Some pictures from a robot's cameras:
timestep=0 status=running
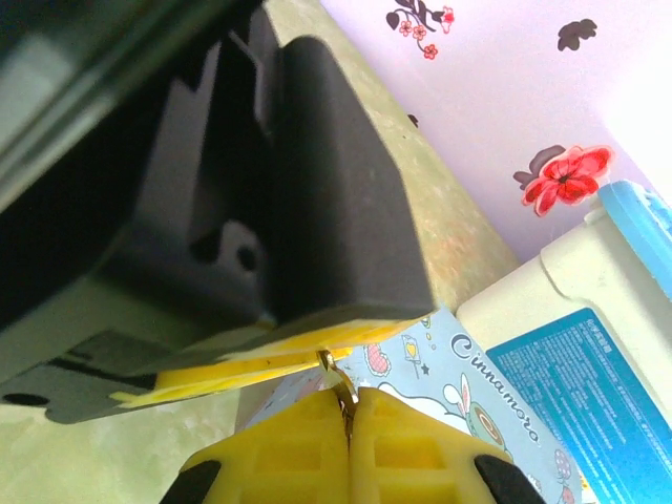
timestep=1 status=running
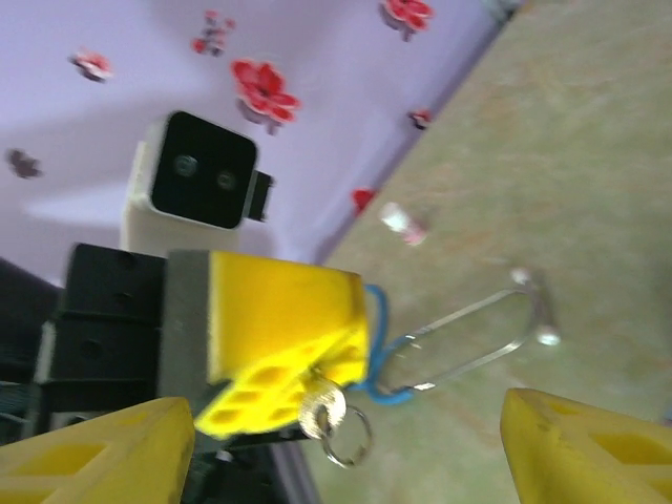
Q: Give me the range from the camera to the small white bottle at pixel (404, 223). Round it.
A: 18 inches
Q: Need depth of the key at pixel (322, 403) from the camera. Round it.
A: 4 inches
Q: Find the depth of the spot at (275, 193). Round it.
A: 26 inches
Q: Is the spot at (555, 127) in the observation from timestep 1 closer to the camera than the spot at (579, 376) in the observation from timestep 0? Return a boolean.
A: false
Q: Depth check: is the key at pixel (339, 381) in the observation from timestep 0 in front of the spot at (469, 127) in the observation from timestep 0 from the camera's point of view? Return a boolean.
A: true
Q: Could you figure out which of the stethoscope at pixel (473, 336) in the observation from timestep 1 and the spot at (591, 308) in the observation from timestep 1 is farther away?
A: the stethoscope at pixel (473, 336) in the observation from timestep 1
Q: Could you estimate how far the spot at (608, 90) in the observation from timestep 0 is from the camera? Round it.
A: 20 inches
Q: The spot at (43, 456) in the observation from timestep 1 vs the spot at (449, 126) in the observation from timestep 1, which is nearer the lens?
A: the spot at (43, 456) in the observation from timestep 1
